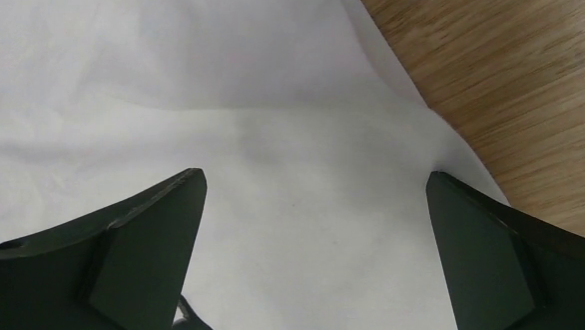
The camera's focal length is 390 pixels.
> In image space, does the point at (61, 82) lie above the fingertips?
yes
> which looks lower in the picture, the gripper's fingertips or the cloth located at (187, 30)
the gripper's fingertips
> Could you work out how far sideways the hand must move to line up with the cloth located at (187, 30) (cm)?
left: 5.6 centimeters
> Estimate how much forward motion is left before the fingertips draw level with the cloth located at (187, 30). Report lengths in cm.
6.2 centimeters
